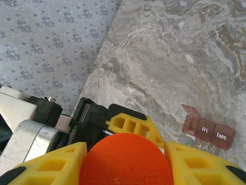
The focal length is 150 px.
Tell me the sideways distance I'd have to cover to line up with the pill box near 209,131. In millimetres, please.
158 mm right

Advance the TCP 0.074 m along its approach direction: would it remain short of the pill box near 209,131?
yes

